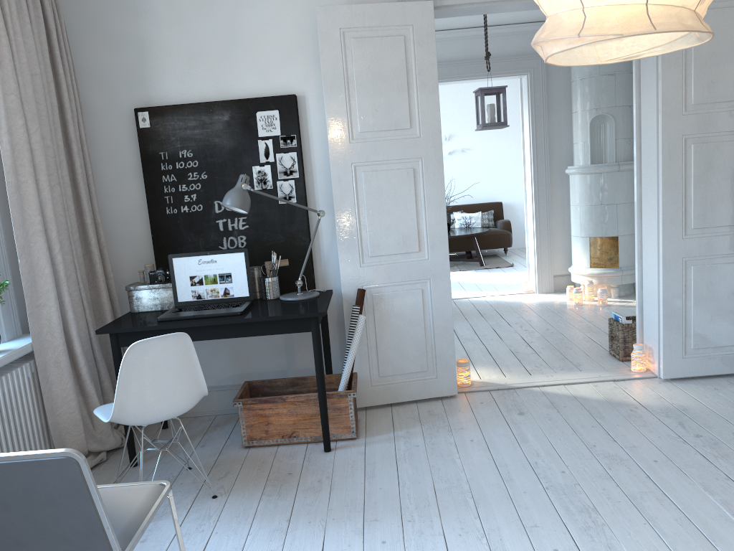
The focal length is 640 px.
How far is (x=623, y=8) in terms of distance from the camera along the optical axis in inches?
43.0

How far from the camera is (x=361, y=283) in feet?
12.4

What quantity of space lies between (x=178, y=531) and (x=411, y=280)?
6.86 ft

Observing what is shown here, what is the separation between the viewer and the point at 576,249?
656cm

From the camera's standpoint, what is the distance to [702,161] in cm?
372

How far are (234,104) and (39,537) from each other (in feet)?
8.74

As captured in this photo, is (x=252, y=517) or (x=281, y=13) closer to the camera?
(x=252, y=517)

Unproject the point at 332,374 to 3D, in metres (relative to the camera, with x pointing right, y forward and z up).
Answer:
(-0.20, 3.72, -0.51)

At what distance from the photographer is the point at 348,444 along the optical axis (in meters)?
3.41

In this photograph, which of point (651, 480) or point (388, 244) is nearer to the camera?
point (651, 480)

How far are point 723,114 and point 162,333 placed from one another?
133 inches

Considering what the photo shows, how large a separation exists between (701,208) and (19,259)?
370 cm

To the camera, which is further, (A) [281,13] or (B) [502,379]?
(B) [502,379]

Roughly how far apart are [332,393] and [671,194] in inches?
90.4

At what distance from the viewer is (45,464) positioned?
1.58 m

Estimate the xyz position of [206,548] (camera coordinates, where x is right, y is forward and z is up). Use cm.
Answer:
(-64, 253, -104)

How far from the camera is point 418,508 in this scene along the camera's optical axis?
8.84 feet

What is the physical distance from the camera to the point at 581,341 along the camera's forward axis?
4.97 meters

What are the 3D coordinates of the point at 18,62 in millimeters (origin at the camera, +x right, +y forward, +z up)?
(-1662, 3029, 1069)

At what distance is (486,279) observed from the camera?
8146 millimetres

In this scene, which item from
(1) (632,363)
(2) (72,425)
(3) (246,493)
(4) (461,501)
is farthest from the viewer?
(1) (632,363)

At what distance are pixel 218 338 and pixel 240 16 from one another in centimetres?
187

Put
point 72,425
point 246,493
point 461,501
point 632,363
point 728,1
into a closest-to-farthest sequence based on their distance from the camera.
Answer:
1. point 461,501
2. point 246,493
3. point 72,425
4. point 728,1
5. point 632,363
